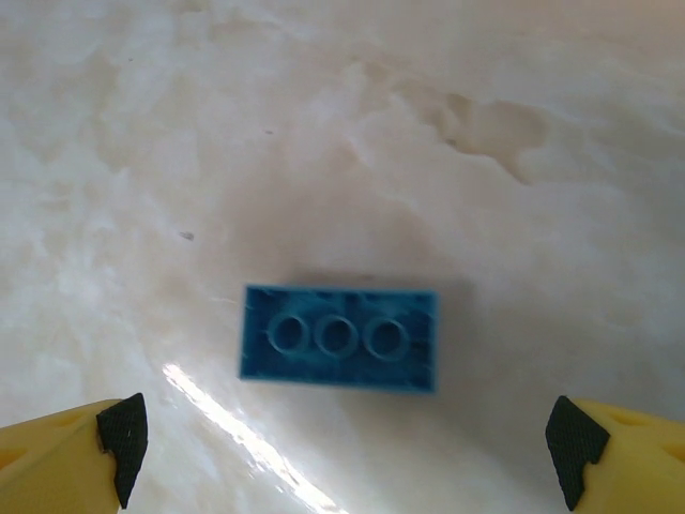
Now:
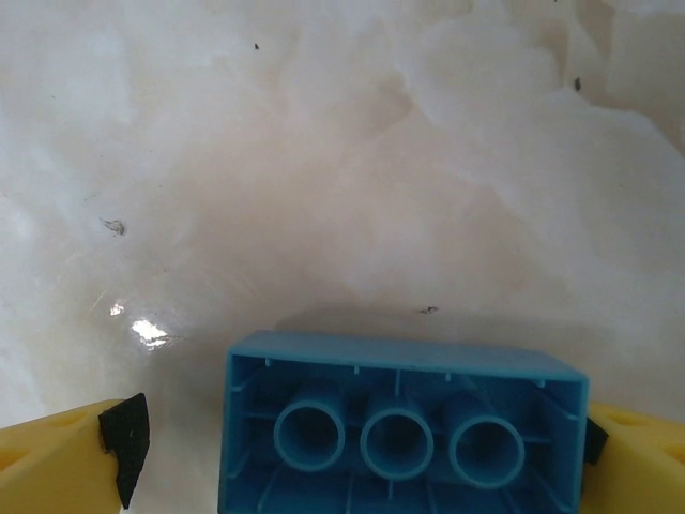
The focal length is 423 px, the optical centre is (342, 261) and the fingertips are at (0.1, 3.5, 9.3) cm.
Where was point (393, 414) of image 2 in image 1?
[334, 320]
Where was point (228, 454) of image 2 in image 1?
[244, 343]
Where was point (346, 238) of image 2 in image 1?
[319, 235]
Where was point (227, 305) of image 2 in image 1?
[250, 277]
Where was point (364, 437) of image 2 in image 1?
[317, 330]
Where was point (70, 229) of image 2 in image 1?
[161, 239]
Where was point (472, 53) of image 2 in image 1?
[389, 128]
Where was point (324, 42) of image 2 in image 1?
[307, 128]
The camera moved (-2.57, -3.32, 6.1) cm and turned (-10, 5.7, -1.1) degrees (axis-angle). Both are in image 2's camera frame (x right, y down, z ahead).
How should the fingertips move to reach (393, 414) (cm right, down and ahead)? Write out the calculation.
In image 1: (334, 320)
Lens distortion: small
Without the rotation = (334, 320) rotated by (10, -5.7, 1.1) degrees = (291, 245)
Parallax in y = 245 - 414 = -169 px
Pixels from centre = 245 - 261 = -16 px
Depth = (focal length · move down - pixels from centre · move ahead) / parallax = (423 · (-3.32) - (-16) · 6.1) / (-169) = (-1404.36 - (-97.6)) / (-169) = -1306.76 / (-169) = 7.7 cm
Right of the camera = (x - centre x) · depth / focal length = (393 - 342) · 7.7 / 423 = 0.9 cm
Down from the camera = (y - centre y) · depth / focal length = (414 - 261) · 7.7 / 423 = 2.8 cm
Offset = (right, down, depth) - fingertips = (0.9, 2.8, 7.7) - (0.1, 3.5, 9.3) = (0.8, -0.7, -1.6) cm
Between the fingers? maybe
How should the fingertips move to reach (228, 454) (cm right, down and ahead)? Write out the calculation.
In image 1: (244, 343)
Lens distortion: small
Without the rotation = (244, 343) rotated by (10, -5.7, 1.1) degrees = (200, 267)
Parallax in y = 267 - 454 = -187 px
Pixels from centre = 267 - 261 = 6 px
Depth = (focal length · move down - pixels from centre · move ahead) / parallax = (423 · (-3.32) - 6 · 6.1) / (-187) = (-1404.36 - 36.6) / (-187) = -1440.96 / (-187) = 7.7 cm
Right of the camera = (x - centre x) · depth / focal length = (228 - 342) · 7.7 / 423 = -2.1 cm
Down from the camera = (y - centre y) · depth / focal length = (454 - 261) · 7.7 / 423 = 3.5 cm
Offset = (right, down, depth) - fingertips = (-2.1, 3.5, 7.7) - (0.1, 3.5, 9.3) = (-2.2, 0.0, -1.6) cm
Between the fingers? maybe
